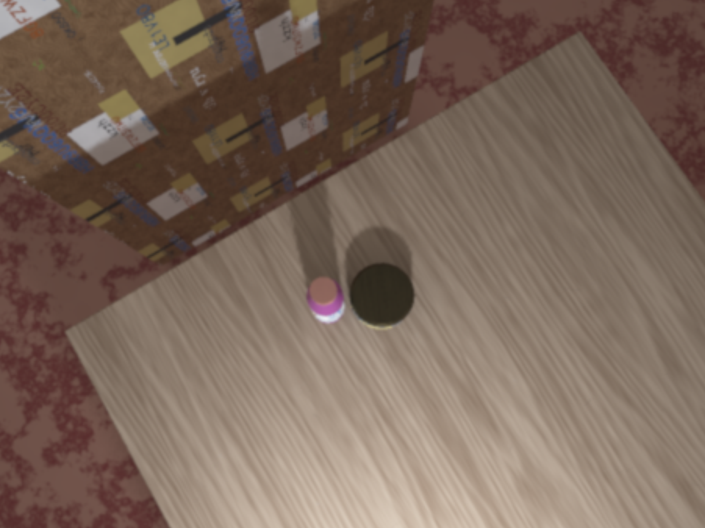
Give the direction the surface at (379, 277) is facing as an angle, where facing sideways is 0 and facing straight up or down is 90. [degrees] 90°
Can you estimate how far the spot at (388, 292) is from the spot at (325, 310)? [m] 0.11m
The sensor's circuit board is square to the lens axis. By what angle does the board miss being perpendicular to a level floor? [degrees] 78°
